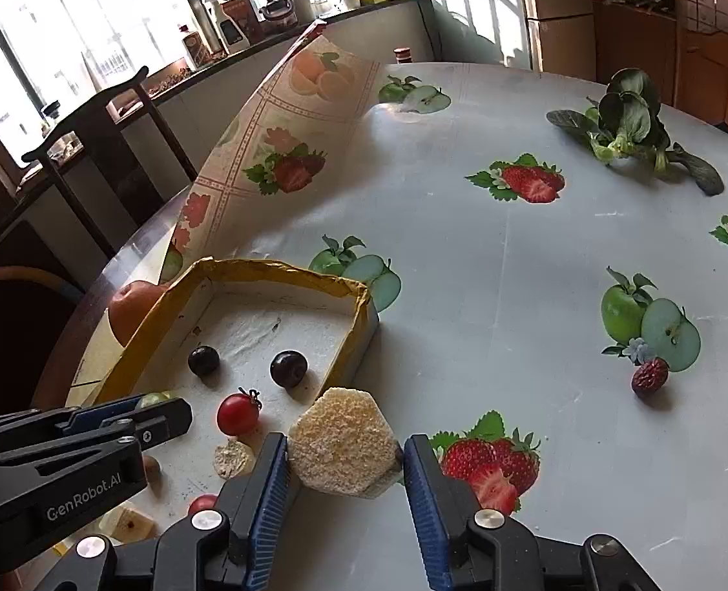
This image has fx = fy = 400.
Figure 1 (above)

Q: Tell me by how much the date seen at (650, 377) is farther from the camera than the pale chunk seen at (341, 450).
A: 4 in, approximately.
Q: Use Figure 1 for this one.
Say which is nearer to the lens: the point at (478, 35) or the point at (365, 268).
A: The point at (365, 268) is nearer the lens.
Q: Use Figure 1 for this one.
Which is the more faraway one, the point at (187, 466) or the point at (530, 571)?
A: I think the point at (187, 466).
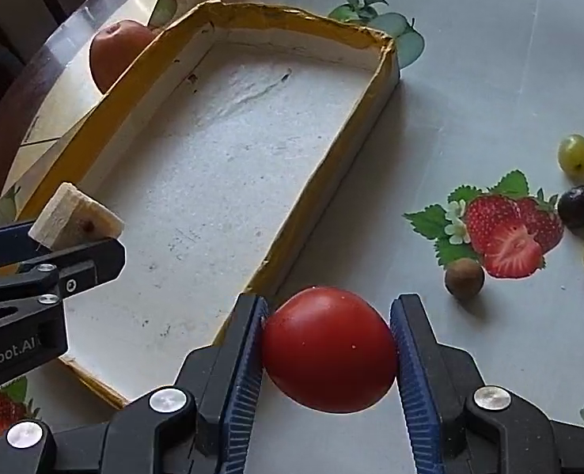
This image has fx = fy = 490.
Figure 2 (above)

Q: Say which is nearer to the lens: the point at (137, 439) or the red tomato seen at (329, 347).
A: Closer: the point at (137, 439)
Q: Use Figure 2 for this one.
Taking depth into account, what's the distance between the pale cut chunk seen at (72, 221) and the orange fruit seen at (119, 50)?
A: I'd say 10 in.
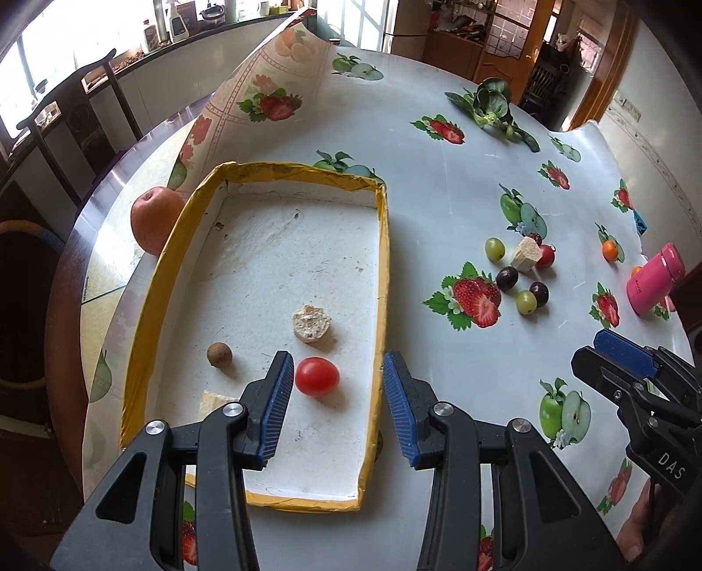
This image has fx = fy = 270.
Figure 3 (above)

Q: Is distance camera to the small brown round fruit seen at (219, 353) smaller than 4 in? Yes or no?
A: No
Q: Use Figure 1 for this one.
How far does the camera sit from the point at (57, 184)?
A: About 35 in from the camera.
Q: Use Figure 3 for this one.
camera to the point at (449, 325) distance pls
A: Estimated at 9 in.
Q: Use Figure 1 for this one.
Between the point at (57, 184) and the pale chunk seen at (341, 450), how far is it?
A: Roughly 49 in.
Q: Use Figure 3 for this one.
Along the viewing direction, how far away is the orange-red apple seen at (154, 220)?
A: Depth: 9 in.
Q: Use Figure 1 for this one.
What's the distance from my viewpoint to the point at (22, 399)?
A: 41 in from the camera.
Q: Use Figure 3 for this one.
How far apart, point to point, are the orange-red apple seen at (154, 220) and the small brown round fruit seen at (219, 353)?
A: 6 in
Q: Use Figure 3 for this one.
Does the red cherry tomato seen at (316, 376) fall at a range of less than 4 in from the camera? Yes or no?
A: No
